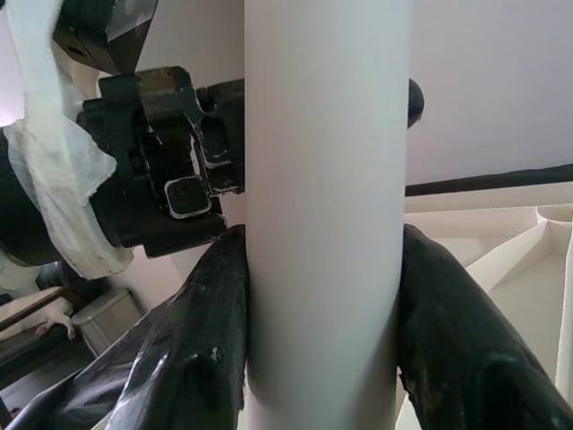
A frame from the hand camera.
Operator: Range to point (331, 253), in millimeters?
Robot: 67 millimeters
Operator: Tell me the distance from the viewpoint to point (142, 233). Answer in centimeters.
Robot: 10.4 centimeters
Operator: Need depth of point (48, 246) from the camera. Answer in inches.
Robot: 3.8 inches
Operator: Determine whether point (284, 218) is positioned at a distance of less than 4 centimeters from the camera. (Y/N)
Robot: N
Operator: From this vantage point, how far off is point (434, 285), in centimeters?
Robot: 6.8 centimeters
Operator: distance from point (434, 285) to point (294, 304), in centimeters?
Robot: 2.7 centimeters
